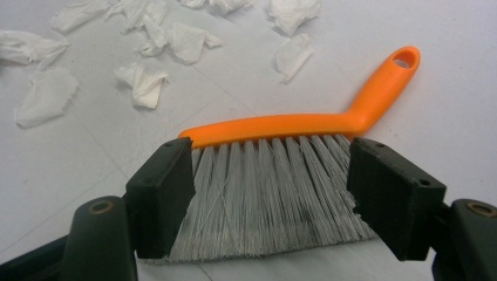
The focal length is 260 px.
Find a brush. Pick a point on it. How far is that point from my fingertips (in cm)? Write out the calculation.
Where the fingertips would meet: pixel (268, 155), depth ≈ 11.2 cm
Brush: pixel (271, 207), depth ≈ 12.3 cm
Ahead = object depth - fingertip depth = 12.3 - 11.2 = 1.1 cm
Right of the fingertips ≈ 0.2 cm
Down from the fingertips ≈ 2.6 cm
Total distance = sqrt(ahead^2 + right^2 + down^2) = sqrt(1.1^2 + 0.2^2 + 2.6^2) = 2.8 cm
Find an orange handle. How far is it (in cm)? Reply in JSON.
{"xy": [351, 123], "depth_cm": 16.4}
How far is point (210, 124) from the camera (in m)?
0.160
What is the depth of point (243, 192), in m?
0.130
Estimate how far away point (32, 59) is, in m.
0.204
